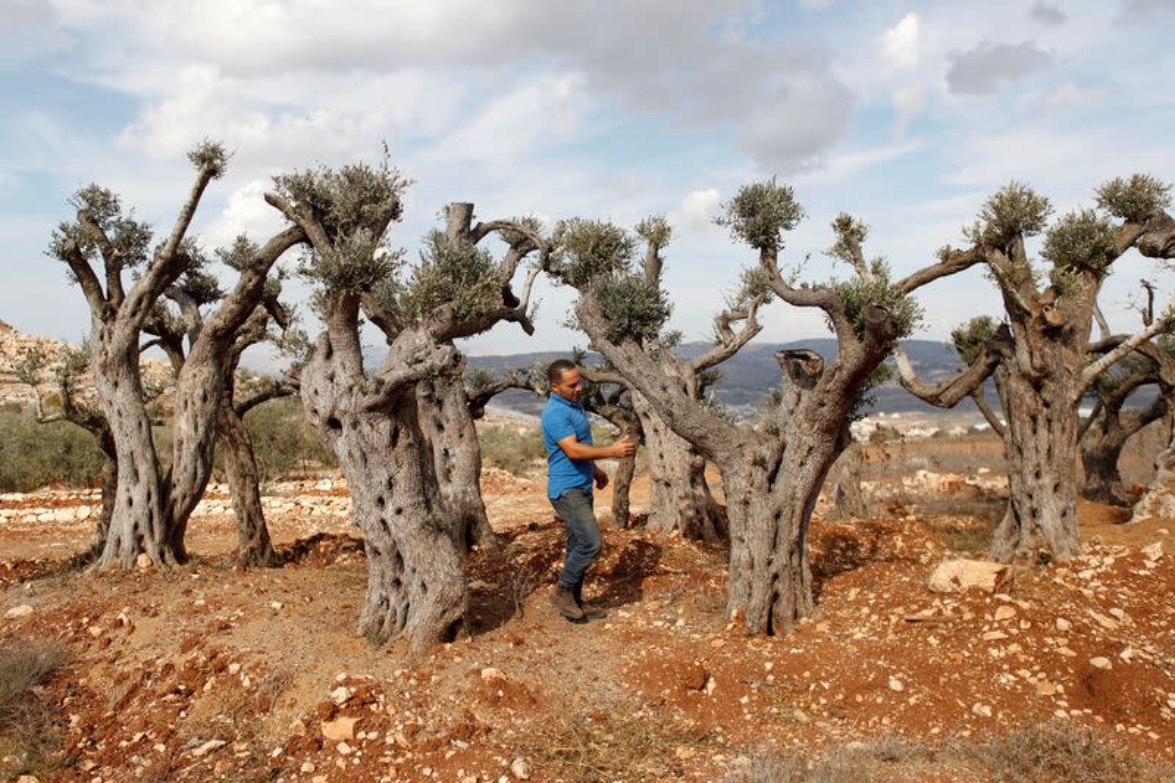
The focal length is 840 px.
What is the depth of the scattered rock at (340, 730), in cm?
545.7
